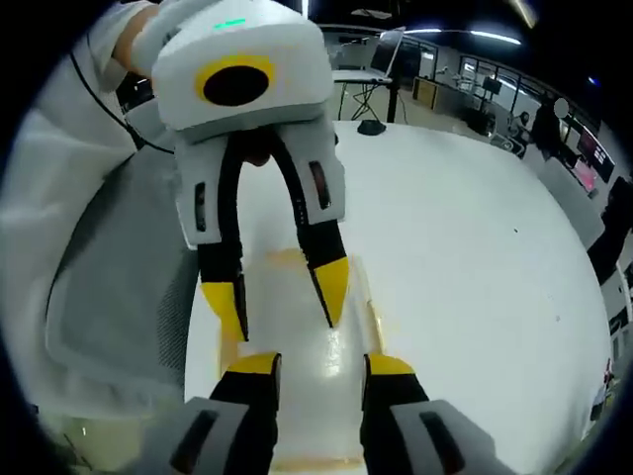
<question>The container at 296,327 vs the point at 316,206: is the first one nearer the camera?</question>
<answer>Nope</answer>
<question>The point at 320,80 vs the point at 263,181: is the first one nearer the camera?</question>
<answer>Yep</answer>
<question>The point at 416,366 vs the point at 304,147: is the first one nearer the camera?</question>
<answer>Nope</answer>
